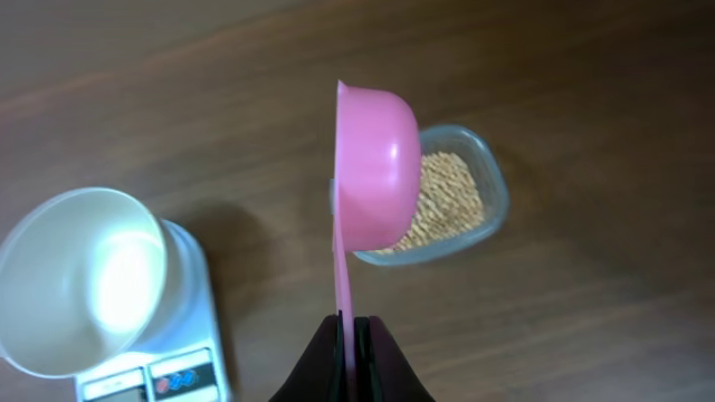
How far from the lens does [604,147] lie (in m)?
0.412

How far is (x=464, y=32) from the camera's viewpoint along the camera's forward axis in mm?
480

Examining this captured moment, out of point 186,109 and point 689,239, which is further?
point 186,109

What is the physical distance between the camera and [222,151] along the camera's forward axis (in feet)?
1.517

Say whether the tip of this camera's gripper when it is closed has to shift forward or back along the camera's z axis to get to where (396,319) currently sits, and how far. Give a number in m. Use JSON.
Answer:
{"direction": "forward", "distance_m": 0.284}

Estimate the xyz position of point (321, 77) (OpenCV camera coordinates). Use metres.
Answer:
(-0.043, -0.163, 0.481)

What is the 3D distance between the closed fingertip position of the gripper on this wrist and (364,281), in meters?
0.305

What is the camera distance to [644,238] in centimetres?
37.8

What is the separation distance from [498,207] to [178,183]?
376 millimetres

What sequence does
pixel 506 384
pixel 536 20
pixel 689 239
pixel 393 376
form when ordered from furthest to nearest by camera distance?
pixel 536 20 > pixel 689 239 > pixel 506 384 > pixel 393 376

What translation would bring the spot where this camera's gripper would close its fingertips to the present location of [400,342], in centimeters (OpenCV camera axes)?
(4.8, 11.1, 27.7)

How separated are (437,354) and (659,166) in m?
0.323

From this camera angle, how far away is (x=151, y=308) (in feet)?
0.999

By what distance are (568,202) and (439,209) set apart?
0.500ft

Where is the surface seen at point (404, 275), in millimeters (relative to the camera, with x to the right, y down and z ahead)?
(55, 81, 392)

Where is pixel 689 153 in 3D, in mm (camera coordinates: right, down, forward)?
(375, -52, 400)

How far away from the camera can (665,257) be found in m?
0.370

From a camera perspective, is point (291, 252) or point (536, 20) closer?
point (291, 252)

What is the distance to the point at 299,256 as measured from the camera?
0.410 m

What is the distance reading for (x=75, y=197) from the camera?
1.132 feet

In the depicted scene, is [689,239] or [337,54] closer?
[689,239]

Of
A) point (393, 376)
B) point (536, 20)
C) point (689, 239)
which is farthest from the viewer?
point (536, 20)

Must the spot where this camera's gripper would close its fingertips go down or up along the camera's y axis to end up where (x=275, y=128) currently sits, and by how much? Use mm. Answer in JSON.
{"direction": "up", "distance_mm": 126}

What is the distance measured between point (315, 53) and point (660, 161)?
17.17 inches

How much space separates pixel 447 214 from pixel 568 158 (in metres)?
0.170

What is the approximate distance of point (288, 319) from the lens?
0.390 metres

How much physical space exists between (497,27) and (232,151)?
384 mm
